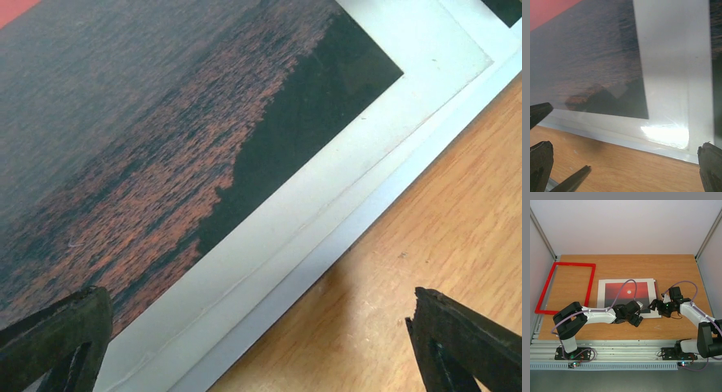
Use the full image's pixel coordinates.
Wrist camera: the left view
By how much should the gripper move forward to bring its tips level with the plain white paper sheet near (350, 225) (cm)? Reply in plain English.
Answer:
Only counting the approach direction, the plain white paper sheet near (350, 225) is forward of the fingertip plane by 4.1 centimetres.
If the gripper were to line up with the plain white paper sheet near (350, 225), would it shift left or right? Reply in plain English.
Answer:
To center on the plain white paper sheet near (350, 225), the arm must translate right.
